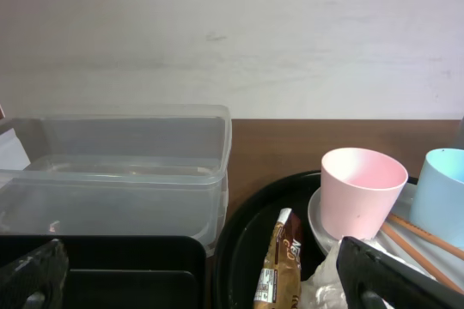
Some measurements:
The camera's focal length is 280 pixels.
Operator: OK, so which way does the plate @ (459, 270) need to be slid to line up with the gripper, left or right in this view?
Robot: left
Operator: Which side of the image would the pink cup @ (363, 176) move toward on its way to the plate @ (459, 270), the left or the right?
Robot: right
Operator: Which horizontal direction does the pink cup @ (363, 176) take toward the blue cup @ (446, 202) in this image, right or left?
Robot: right
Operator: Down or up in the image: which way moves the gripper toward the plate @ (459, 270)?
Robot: down
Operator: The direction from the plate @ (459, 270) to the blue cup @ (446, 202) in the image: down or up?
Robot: up
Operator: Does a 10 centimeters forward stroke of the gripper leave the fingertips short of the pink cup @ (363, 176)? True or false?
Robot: true
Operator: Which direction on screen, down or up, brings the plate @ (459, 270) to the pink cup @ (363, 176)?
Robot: up
